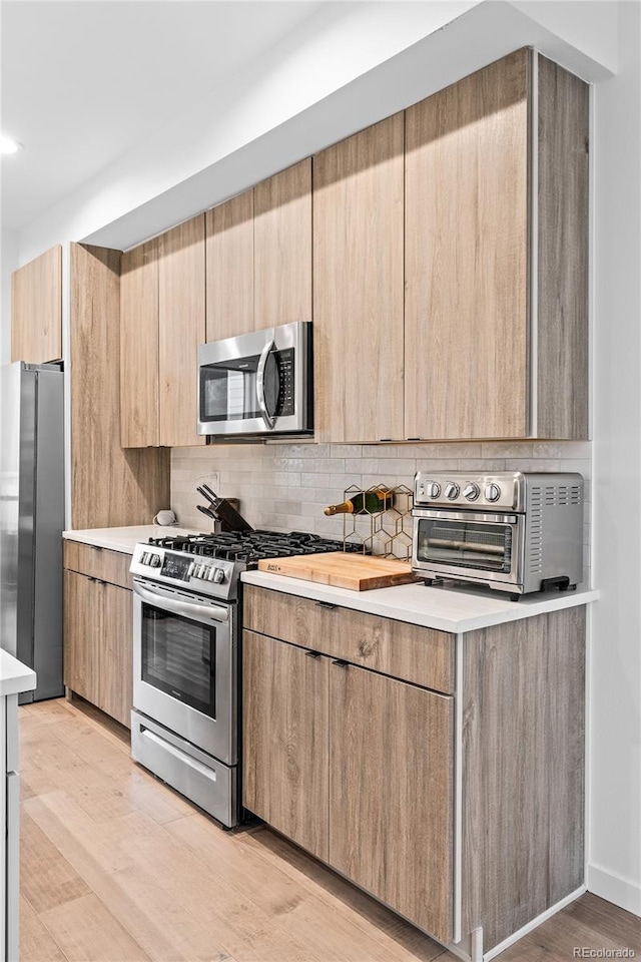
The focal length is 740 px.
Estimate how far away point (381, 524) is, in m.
2.914
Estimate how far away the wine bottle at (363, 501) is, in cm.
288.5
